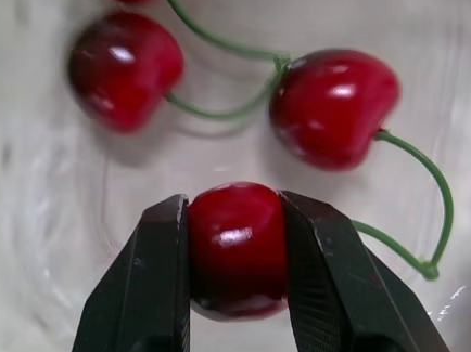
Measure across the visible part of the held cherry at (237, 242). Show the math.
Actual size: about 2.9 cm
Endpoints: (234, 183), (241, 318)
Size in pixels = sqrt((241 - 234)^2 + (318 - 183)^2) = 135 px
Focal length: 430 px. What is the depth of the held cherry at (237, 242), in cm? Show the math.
Distance = focal length * actual size / size in pixels = 430 * 2.9 / 135 = 9.2 cm
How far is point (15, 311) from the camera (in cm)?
13.9
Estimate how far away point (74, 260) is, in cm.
13.7
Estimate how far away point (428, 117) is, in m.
0.13
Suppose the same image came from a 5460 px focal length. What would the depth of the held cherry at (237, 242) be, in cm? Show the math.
Distance = focal length * actual size / size in pixels = 5460 * 2.9 / 135 = 117.3 cm
